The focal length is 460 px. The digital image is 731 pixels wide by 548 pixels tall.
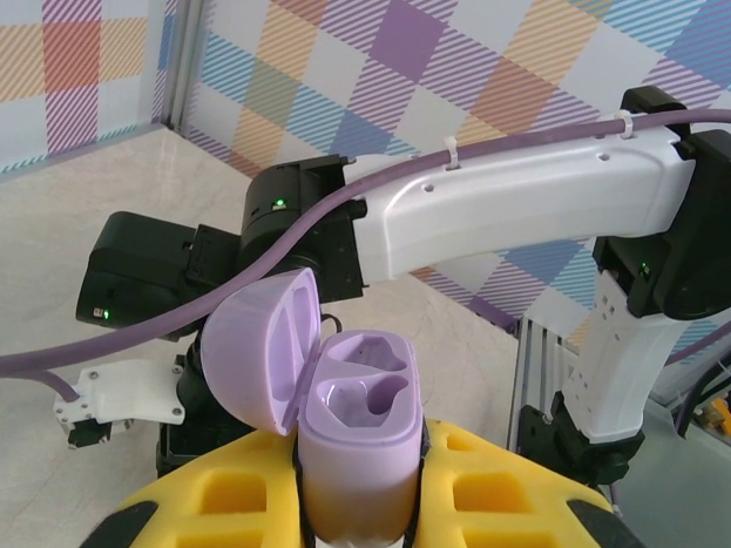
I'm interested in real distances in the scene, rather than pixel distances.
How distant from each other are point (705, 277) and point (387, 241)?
193 millimetres

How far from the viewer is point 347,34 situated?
2.289ft

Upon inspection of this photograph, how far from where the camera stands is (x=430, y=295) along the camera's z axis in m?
0.751

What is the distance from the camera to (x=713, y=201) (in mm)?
235

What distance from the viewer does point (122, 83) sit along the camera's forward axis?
707mm

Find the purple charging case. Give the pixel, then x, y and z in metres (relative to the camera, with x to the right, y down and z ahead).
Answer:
(360, 447), at (-0.001, 0.025, 0.065)

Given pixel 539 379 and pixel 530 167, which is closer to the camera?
pixel 530 167

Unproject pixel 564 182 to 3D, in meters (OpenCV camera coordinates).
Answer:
(0.105, -0.048, 0.243)

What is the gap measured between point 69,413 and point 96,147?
0.550 metres

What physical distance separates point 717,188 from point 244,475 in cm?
26.2

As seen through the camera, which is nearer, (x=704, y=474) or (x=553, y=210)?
(x=553, y=210)

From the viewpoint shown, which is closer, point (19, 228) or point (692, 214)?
point (692, 214)

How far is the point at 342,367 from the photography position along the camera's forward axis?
0.083 m

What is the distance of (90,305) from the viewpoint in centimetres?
25.3

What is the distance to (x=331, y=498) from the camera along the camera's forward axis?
6.9cm

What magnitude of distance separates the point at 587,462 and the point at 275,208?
425 millimetres

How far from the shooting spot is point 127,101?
735 mm

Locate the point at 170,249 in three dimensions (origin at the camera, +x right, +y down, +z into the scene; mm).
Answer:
(-112, -14, 262)
